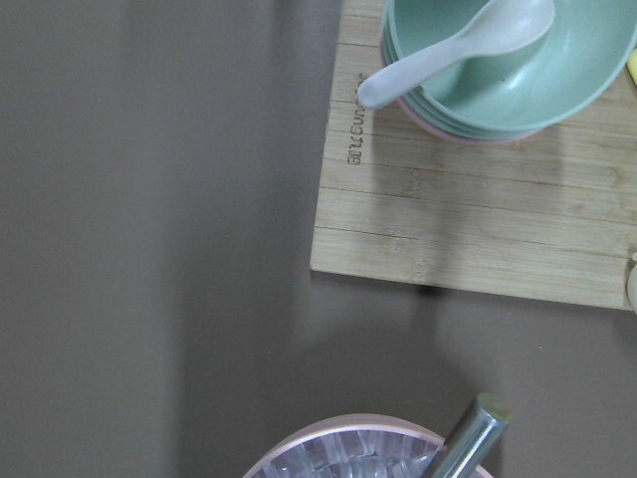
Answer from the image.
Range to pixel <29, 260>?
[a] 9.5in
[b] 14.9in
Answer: [b] 14.9in
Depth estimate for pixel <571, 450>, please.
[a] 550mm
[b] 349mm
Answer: [b] 349mm
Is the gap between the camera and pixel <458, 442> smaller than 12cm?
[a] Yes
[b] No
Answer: [b] No
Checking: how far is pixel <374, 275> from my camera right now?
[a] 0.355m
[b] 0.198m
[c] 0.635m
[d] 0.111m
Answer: [a] 0.355m
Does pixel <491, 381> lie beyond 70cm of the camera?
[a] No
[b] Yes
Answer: [a] No
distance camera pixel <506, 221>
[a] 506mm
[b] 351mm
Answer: [b] 351mm
